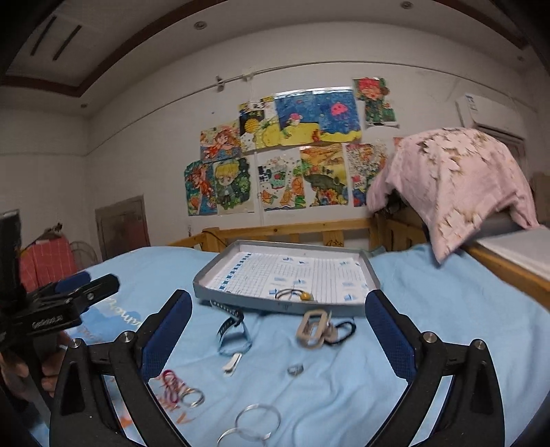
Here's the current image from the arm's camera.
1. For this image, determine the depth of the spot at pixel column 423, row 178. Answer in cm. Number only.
46.1
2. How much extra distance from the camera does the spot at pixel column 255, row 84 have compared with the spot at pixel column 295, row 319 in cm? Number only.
83.0
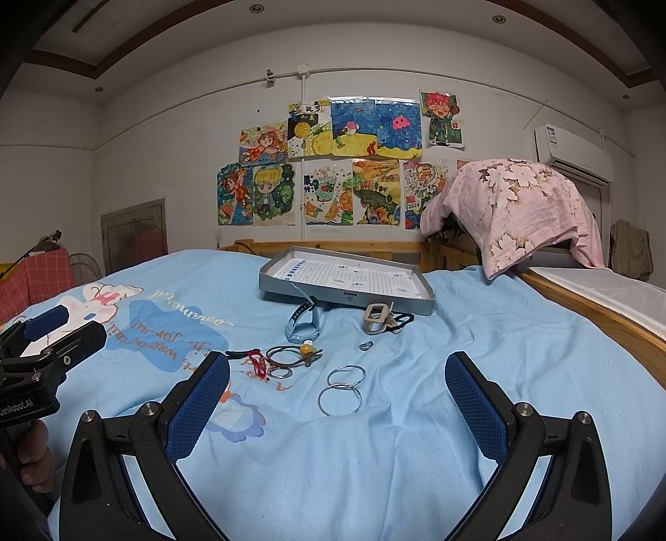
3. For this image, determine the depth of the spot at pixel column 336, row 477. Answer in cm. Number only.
14.7
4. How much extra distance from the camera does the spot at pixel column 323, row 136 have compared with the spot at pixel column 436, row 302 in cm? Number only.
77.2
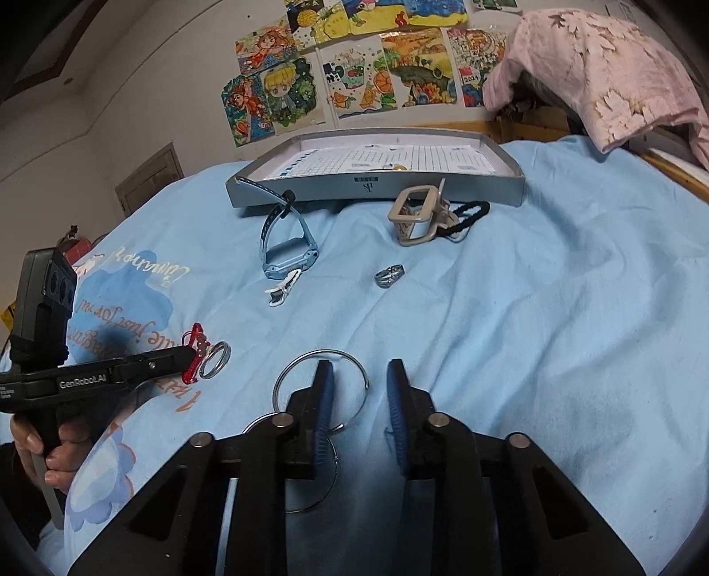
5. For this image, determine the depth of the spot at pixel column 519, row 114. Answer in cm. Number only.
63.5
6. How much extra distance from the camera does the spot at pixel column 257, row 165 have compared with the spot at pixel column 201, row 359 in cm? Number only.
20.0
